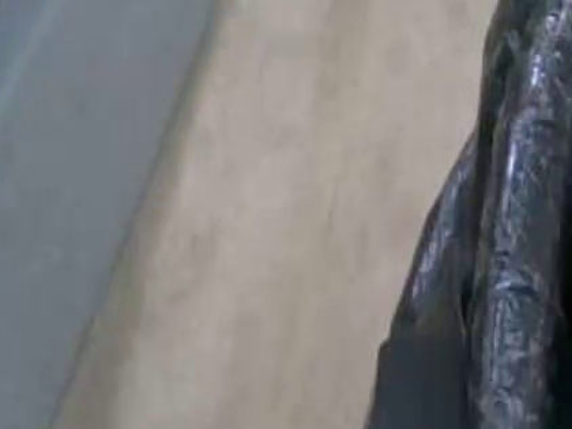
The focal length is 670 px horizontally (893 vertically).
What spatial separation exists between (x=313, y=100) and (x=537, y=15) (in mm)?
537

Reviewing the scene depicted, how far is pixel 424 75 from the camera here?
0.64 m

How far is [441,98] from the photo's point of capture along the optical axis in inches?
24.32

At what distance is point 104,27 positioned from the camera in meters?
0.56

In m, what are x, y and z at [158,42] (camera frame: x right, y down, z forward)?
(-0.109, -0.113, 0.648)

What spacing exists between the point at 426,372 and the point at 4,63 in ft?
1.40

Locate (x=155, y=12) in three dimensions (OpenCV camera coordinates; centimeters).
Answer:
(-10.8, -13.0, 63.6)

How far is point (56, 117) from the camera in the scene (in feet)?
1.70

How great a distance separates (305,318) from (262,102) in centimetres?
19.2

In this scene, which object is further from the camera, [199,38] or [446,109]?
[199,38]

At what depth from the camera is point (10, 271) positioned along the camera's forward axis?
48.9 cm

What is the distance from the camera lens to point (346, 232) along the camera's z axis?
574 millimetres

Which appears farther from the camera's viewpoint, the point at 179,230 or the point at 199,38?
the point at 199,38

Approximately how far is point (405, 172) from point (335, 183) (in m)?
0.06

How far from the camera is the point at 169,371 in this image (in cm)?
55.4

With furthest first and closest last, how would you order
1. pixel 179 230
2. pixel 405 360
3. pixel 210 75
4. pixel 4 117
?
pixel 210 75 → pixel 179 230 → pixel 4 117 → pixel 405 360

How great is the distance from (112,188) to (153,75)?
0.301ft

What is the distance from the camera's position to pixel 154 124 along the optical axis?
2.135 feet

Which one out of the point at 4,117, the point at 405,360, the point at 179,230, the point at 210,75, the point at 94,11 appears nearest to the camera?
the point at 405,360

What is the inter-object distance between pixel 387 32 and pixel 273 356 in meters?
0.28

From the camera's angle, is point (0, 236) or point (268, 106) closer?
point (0, 236)

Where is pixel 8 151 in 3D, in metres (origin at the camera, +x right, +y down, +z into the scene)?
(-0.174, -0.028, 0.478)

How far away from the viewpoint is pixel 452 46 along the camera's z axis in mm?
645
